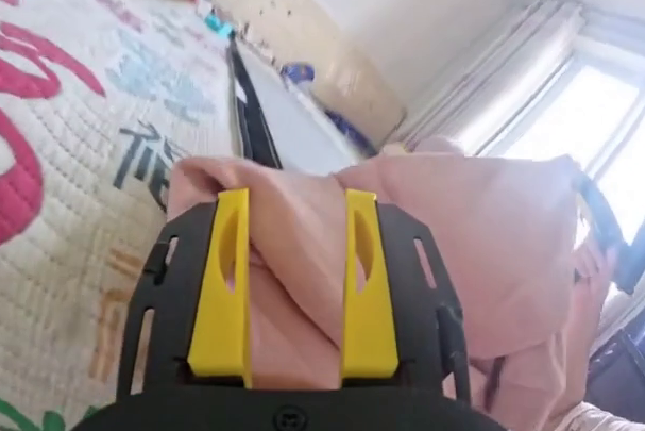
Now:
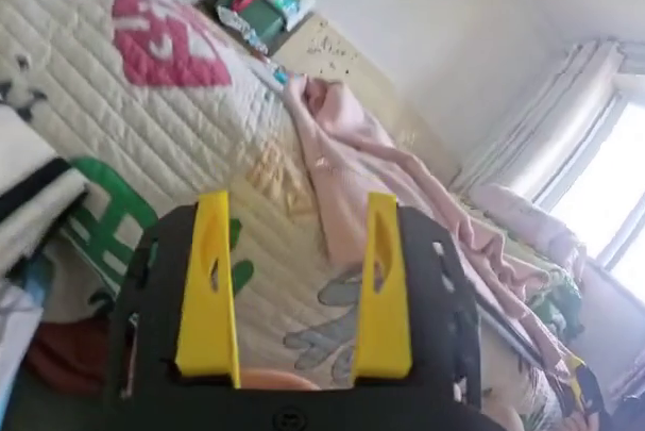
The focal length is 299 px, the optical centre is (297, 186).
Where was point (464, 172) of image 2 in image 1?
[410, 119]
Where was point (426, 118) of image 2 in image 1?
[373, 62]
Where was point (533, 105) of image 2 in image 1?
[486, 57]
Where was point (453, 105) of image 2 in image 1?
[401, 50]
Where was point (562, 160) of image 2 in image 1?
[511, 114]
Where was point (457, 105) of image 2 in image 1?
[406, 50]
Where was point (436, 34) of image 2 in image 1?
out of view
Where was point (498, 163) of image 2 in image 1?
[446, 112]
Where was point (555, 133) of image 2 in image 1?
[506, 87]
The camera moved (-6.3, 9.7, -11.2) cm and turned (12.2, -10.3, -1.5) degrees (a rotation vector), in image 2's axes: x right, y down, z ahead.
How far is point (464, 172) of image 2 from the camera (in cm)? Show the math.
In image 1: (410, 119)
Lens distortion: too large to triangulate
Depth by eye: about 285.4 cm
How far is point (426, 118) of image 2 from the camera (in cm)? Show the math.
In image 1: (373, 62)
Lens distortion: too large to triangulate
Depth by eye: about 290.5 cm
